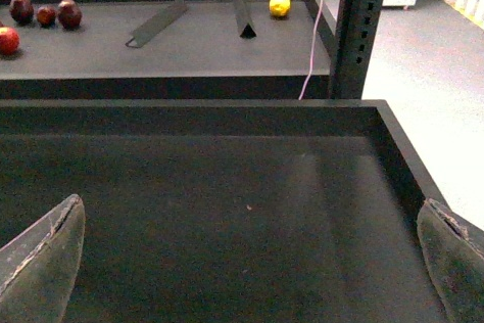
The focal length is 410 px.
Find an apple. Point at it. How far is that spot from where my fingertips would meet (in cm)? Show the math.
Where the fingertips would meet: at (249, 213), depth ≈ 10.0 cm
Apple: at (5, 39), depth ≈ 114.5 cm
Forward = object depth − fingertip depth = 114.5 − 10.0 = 104.5 cm
Right of the fingertips ≈ -60.8 cm
Down from the fingertips ≈ -25.6 cm
Distance = √(forward² + right² + down²) = √(104.5² + (-60.8)² + (-25.6)²) = 123.6 cm
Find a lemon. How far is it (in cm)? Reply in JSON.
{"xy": [280, 3], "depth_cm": 133.0}
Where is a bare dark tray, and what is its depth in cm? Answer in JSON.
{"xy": [252, 236], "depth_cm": 60.6}
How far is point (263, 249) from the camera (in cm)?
58.7
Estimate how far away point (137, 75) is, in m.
0.891
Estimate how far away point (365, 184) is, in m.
0.694
